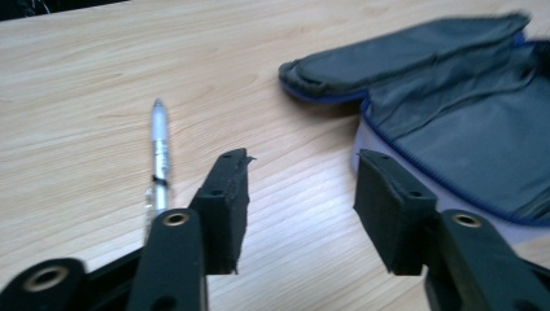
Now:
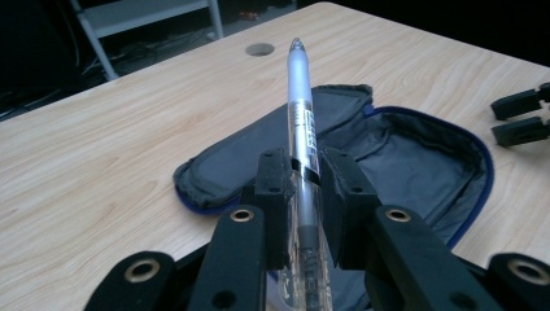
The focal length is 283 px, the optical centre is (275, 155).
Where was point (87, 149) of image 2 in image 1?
[188, 37]
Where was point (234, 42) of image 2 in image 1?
out of view
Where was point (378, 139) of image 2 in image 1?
[517, 78]
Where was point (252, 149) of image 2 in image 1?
[369, 58]
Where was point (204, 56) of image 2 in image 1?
out of view
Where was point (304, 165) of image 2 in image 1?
moved
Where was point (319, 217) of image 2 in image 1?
moved
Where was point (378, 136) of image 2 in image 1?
[517, 75]
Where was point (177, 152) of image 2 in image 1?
[278, 54]
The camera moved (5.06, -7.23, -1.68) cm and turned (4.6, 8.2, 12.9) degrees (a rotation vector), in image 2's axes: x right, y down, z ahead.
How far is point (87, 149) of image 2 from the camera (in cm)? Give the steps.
Match in image 1: (188, 37)
Lens distortion: small
With the camera's turn undone = (188, 37) rotated by (-4.6, -8.2, -12.9) degrees = (122, 84)
Parallax in y = 84 - 149 = -65 px
Pixels from centre = 84 - 155 = -71 px
Depth = (focal length × move down - pixels from centre × move ahead) / parallax = (283 × (-7.23) - (-71) × (-1.68)) / (-65) = (-2046.09 - 119.28) / (-65) = -2165.37 / (-65) = 33.3 cm
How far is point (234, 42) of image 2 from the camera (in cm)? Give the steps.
Match in image 1: out of view, so can't triangulate
Depth ≈ 50.5 cm
